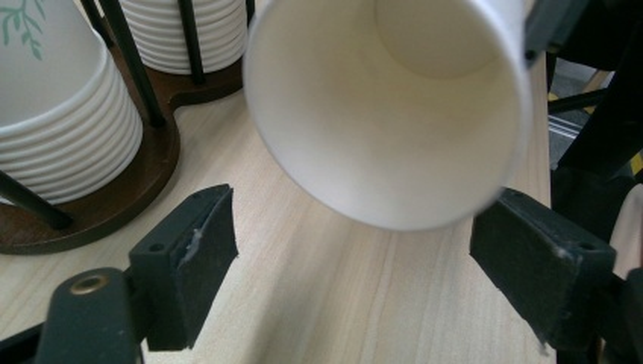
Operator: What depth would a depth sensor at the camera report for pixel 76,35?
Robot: 11.5 centimeters
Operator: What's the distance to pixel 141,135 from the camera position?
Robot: 16.8 centimeters
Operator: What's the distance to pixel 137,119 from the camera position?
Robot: 16.4 centimeters
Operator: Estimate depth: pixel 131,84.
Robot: 18.5 centimeters
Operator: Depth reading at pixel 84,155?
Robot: 13.3 centimeters
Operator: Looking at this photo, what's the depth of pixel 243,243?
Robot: 15.9 centimeters
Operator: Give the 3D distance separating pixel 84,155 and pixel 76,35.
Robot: 4.6 centimeters
